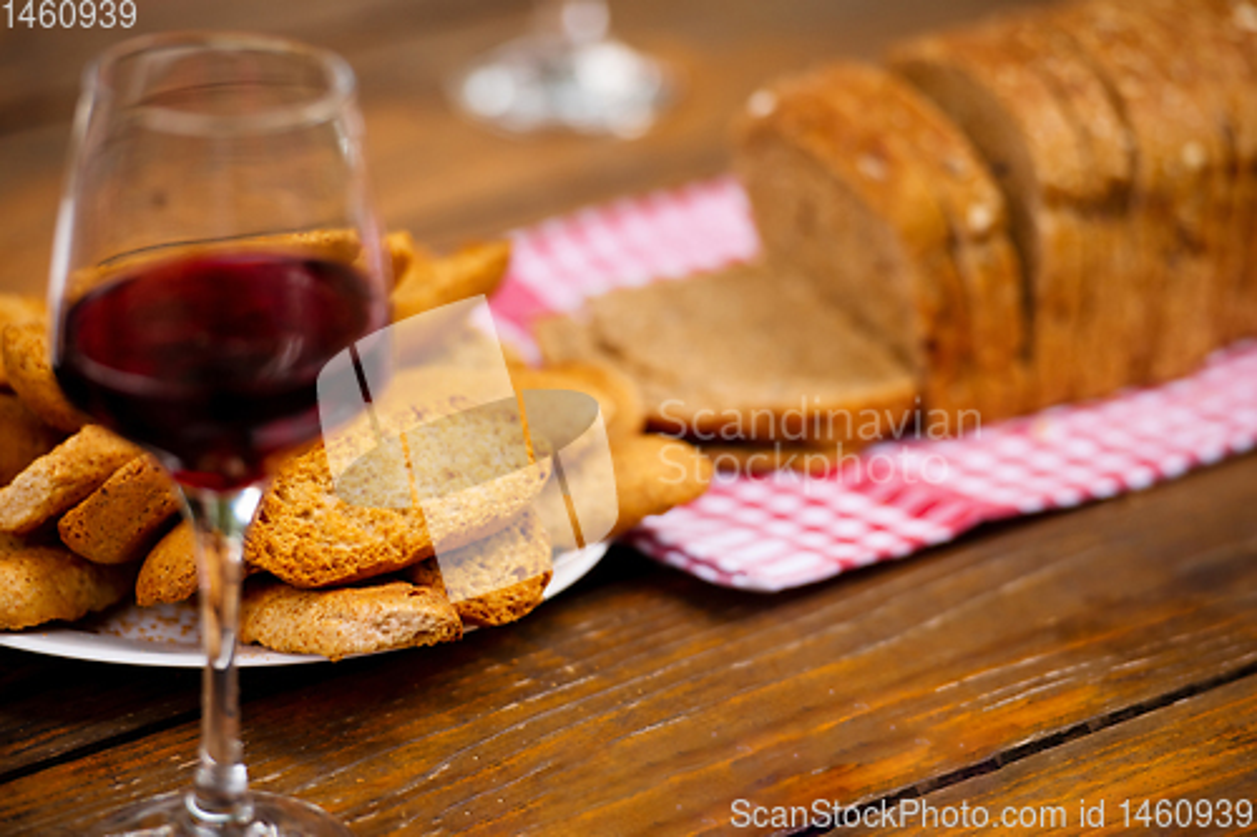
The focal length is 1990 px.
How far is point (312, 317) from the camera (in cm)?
42.5
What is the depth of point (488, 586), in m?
0.503
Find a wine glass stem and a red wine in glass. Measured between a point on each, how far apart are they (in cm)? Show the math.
Wine glass stem: at (219, 657), depth ≈ 44.6 cm
Red wine in glass: at (214, 355), depth ≈ 41.8 cm
Gap in the image plane ≈ 6.7 cm
Depth gap = 44.6 - 41.8 = 2.8 cm
Total distance = √(gap in the image plane² + depth gap²) = √(6.7² + 2.8²) = 7.3 cm
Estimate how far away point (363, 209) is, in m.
0.428
